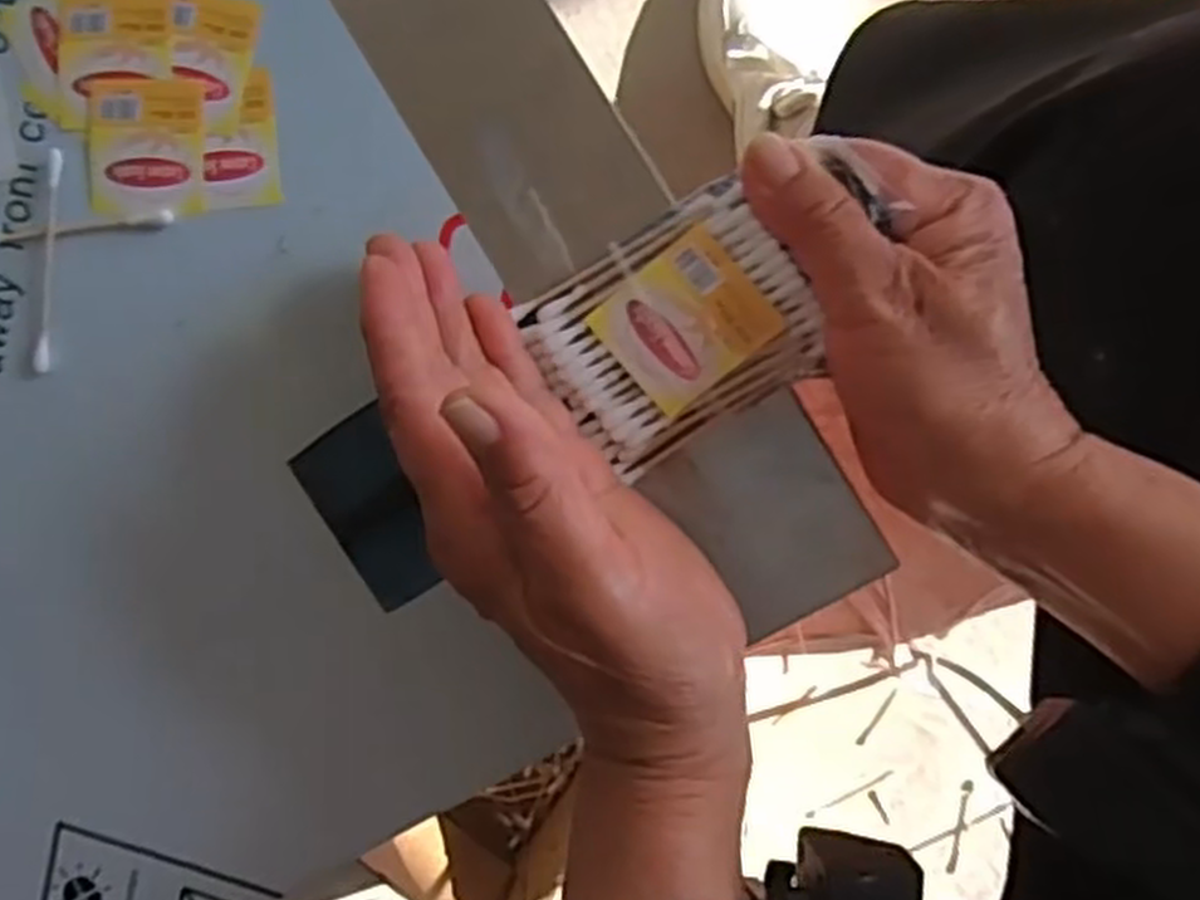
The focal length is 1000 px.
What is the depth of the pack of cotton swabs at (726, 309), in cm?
29.3
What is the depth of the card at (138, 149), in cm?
32.3
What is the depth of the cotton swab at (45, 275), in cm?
33.1
